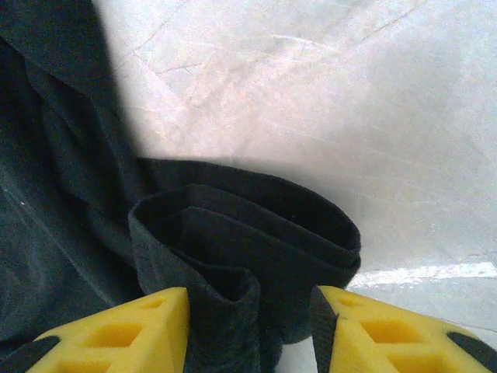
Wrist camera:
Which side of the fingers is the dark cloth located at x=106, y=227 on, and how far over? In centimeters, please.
left: 7.5
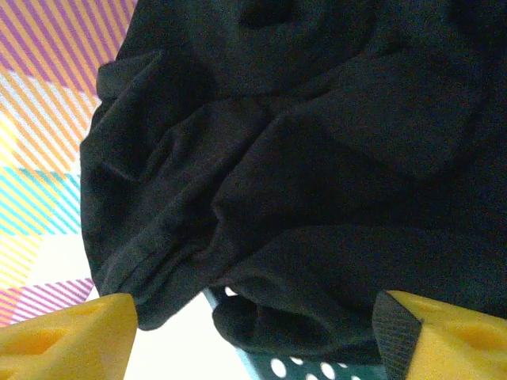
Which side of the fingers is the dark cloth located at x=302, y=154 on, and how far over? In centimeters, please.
right: 2.3
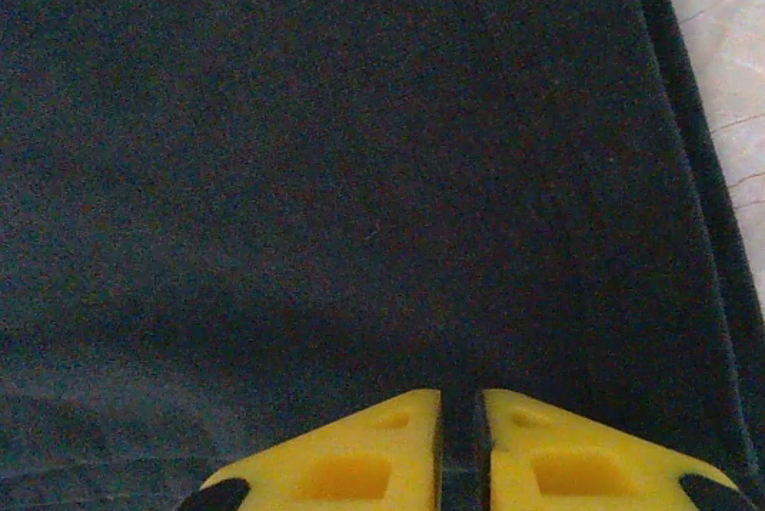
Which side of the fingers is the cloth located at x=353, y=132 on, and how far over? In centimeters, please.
left: 1.9
